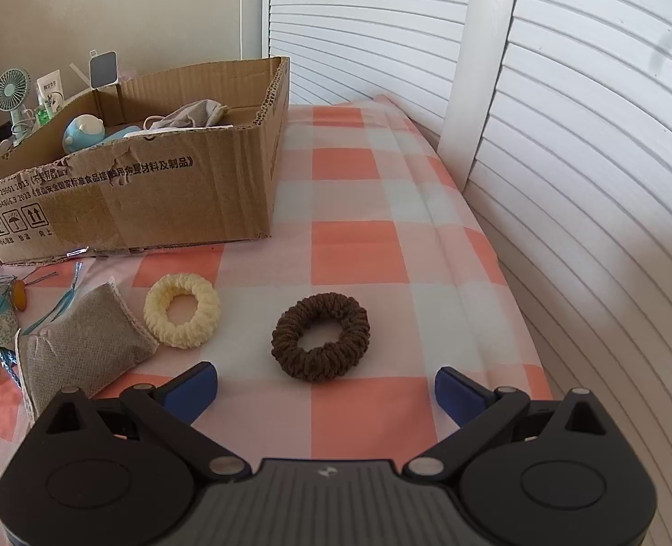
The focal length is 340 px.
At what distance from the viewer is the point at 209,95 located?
1.126ft

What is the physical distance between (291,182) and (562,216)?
0.739ft

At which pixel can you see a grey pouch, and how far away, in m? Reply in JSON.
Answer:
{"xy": [84, 346], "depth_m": 0.135}

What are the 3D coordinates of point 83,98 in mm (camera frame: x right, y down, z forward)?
(-300, -215, 279)

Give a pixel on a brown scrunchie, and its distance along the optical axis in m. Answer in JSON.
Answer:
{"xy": [320, 336], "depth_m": 0.163}

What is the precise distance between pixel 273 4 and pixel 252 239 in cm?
82.6

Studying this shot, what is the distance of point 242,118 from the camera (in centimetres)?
33.4

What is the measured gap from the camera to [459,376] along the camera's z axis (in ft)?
0.373

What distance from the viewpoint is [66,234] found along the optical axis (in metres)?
0.175

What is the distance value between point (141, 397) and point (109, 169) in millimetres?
137

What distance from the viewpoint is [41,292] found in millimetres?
172

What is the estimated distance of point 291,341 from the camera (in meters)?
0.151

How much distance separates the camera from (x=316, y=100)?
64.8 centimetres

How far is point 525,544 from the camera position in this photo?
0.106ft

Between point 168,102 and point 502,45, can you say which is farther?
point 168,102

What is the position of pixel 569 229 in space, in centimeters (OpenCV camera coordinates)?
(19.2, -3.8, 23.0)

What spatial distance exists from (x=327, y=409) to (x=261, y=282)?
0.270 ft

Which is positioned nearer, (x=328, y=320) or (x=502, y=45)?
(x=328, y=320)

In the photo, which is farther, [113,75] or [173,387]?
[113,75]

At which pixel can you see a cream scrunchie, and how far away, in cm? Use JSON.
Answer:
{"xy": [183, 309], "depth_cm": 16.9}
